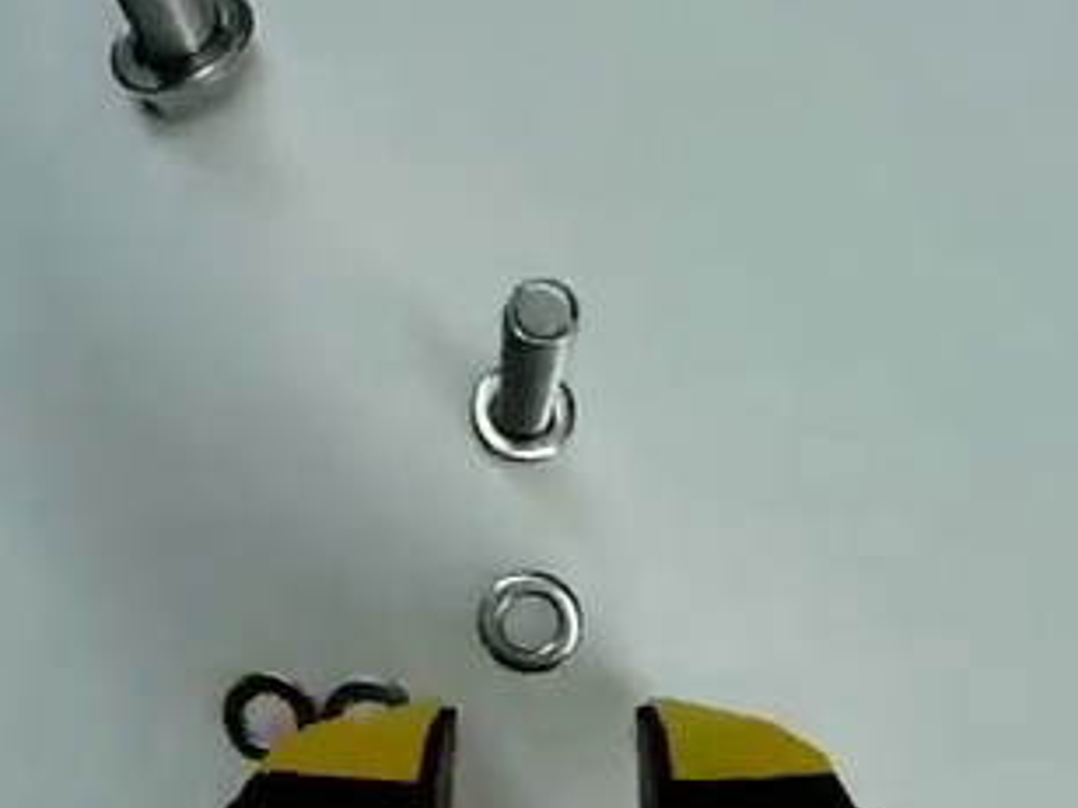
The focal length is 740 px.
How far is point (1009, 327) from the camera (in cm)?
15.6
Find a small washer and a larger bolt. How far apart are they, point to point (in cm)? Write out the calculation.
Small washer: pixel (530, 613), depth ≈ 13.5 cm
Larger bolt: pixel (190, 29), depth ≈ 14.4 cm
Gap in the image plane ≈ 14.7 cm
Depth gap = 14.4 - 13.5 = 0.9 cm
Distance = √(gap in the image plane² + depth gap²) = √(14.7² + 0.9²) = 14.7 cm
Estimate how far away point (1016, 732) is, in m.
0.129
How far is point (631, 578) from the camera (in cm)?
13.7
